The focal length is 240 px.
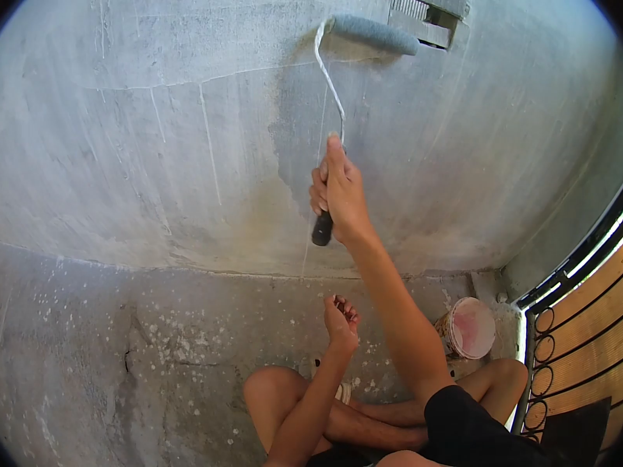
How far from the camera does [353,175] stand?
11.61 inches

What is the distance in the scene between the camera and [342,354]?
15.45 inches

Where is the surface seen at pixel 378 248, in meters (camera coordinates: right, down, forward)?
(0.084, 0.019, 0.296)

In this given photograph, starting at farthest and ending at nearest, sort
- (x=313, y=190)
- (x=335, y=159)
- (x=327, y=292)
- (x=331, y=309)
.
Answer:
(x=327, y=292), (x=331, y=309), (x=313, y=190), (x=335, y=159)

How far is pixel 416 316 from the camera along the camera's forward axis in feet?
0.95

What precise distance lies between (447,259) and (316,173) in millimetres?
566

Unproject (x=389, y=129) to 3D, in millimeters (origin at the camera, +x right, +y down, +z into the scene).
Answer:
(125, -168, 347)

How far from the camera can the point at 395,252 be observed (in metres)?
0.61

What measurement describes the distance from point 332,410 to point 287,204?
0.43 m

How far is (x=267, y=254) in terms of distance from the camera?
616 mm

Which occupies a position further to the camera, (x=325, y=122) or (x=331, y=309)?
(x=331, y=309)

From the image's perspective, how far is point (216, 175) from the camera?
1.345ft

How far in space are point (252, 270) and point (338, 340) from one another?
1.186 ft

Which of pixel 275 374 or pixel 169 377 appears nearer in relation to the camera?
pixel 275 374

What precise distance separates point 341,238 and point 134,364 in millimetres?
696

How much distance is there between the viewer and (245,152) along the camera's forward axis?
14.93 inches

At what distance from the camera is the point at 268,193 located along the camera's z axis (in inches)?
17.80

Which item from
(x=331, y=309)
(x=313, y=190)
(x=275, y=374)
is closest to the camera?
(x=313, y=190)

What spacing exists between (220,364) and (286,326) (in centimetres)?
21.4

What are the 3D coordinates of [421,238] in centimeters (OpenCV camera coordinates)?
(28.2, 1.2, 57.4)

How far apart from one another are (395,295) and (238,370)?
478 mm

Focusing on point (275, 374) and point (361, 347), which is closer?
point (275, 374)

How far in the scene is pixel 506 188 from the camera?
0.43m
